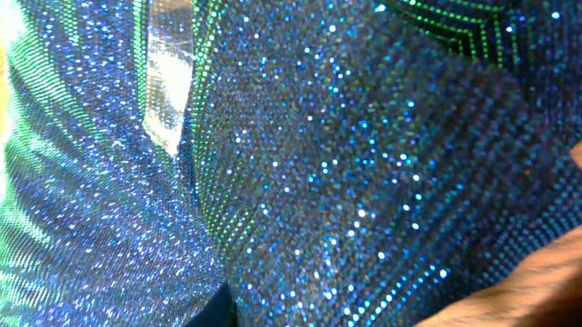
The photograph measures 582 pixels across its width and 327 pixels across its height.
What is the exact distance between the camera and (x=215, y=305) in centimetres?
6.1
